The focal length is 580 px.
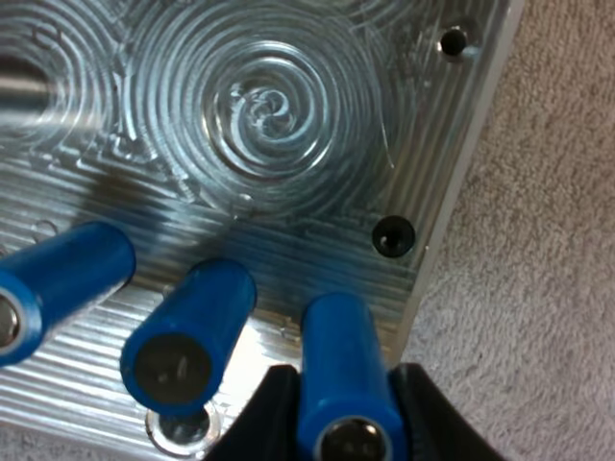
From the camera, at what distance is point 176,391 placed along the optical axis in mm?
104

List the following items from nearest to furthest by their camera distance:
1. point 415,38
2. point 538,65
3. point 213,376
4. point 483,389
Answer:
point 213,376, point 415,38, point 538,65, point 483,389

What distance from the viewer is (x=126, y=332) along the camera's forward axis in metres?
0.151

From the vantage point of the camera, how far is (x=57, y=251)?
118 millimetres

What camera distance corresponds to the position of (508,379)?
214 millimetres

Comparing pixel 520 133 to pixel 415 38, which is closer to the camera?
pixel 415 38

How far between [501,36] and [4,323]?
121mm

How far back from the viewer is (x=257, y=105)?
139 millimetres

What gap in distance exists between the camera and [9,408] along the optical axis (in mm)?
156

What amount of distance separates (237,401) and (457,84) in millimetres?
97

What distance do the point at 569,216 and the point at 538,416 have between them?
7.5cm

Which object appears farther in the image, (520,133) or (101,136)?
(520,133)

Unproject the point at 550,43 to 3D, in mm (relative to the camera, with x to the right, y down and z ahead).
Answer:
(76, -63, 191)

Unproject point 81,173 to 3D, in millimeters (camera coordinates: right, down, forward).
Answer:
(-56, -16, 142)

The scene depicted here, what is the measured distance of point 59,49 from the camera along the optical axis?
13.6 cm

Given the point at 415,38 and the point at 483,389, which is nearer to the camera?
the point at 415,38

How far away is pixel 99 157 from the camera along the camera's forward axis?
14.2cm

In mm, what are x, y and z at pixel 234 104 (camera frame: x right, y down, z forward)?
(-19, -32, 139)

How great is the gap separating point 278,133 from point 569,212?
0.377 feet

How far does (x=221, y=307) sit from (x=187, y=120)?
4.9cm

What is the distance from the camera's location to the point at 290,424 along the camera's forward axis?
8.7 centimetres

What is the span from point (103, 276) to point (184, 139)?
0.123 feet

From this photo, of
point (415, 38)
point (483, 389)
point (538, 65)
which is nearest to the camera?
point (415, 38)
